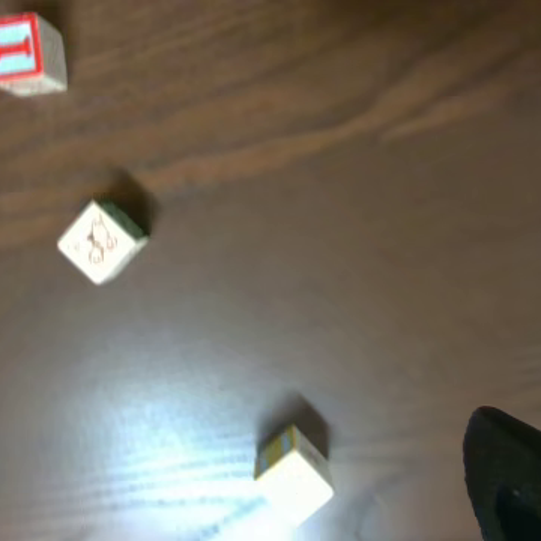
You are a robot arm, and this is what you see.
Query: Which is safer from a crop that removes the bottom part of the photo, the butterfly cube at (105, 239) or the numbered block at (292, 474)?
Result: the butterfly cube
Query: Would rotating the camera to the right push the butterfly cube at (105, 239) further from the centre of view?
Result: yes
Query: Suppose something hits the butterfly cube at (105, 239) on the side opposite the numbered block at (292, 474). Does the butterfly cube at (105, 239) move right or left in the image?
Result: right
